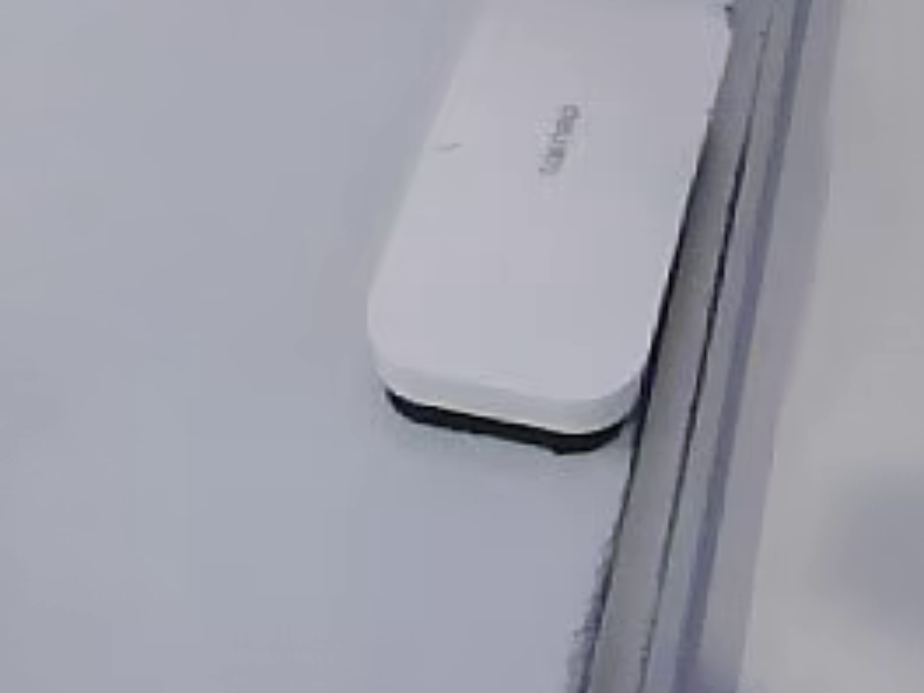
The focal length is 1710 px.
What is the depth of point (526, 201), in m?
0.383
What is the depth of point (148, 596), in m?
0.357
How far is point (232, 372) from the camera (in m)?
0.393
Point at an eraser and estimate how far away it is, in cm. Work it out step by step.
Pixel: (544, 218)
Opposite edges: (413, 173), (678, 240)
Size in pixels = sqrt((678 - 413)**2 + (240 - 173)**2) = 273 px
Real size ~ 6.2 cm
Depth = focal length * real size / size in pixels = 1710 * 6.2 / 273 = 38.8 cm
